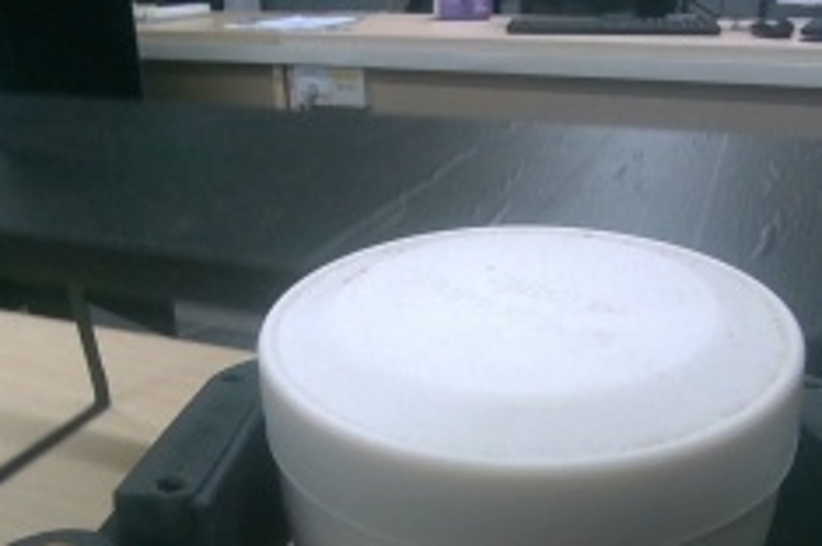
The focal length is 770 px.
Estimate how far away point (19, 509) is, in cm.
45.5
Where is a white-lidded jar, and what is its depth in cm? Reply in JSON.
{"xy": [533, 460], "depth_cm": 5.9}
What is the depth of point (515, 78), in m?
1.557
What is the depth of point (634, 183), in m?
0.259
